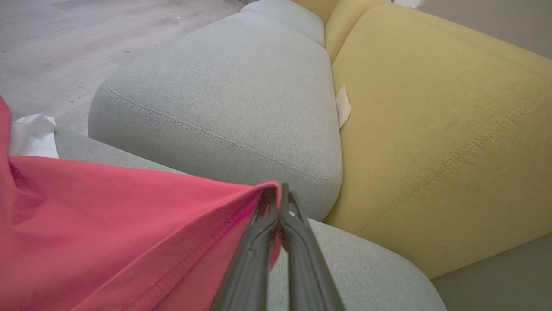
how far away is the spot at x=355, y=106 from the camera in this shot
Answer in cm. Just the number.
66.7
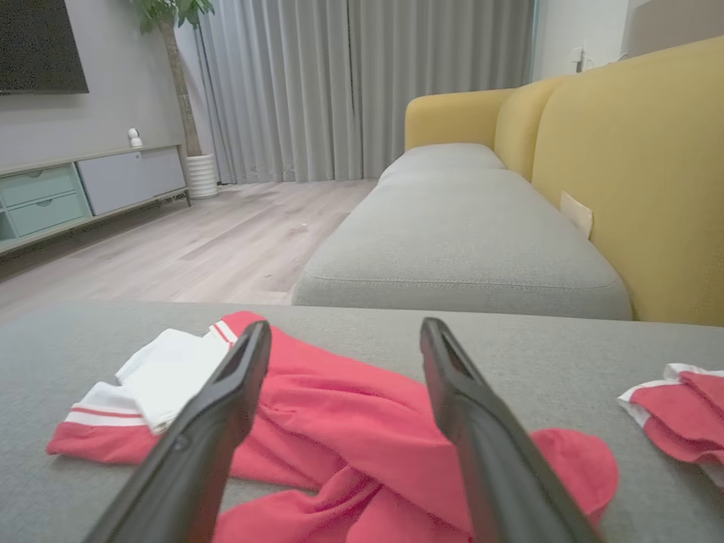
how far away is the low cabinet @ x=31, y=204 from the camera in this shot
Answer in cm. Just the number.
180.8
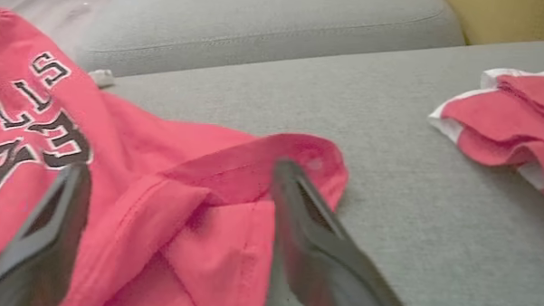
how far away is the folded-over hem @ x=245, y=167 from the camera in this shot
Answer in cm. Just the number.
23.8
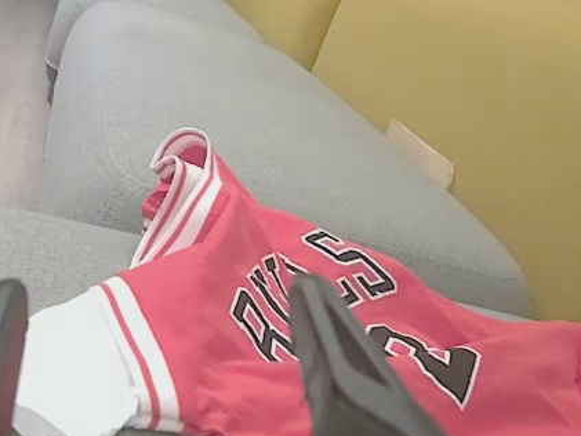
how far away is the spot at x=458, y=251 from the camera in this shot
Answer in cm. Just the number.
82.7
